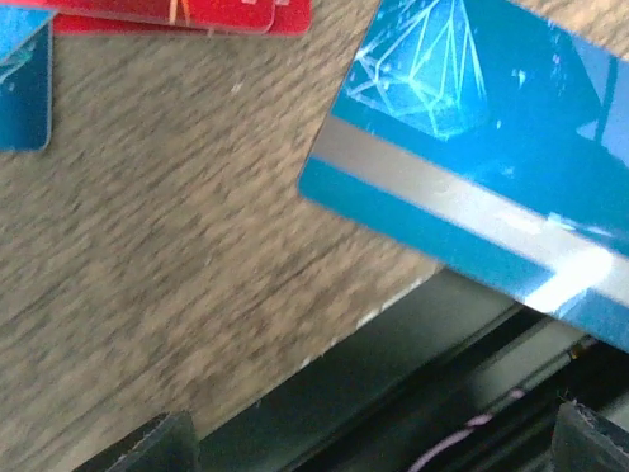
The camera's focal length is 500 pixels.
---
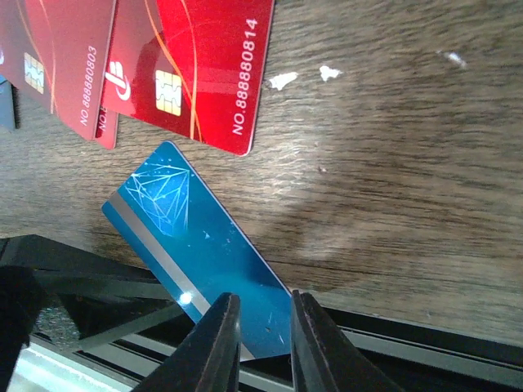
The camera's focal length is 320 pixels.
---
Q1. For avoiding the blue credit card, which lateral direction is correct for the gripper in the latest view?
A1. right

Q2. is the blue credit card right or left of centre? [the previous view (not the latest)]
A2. right

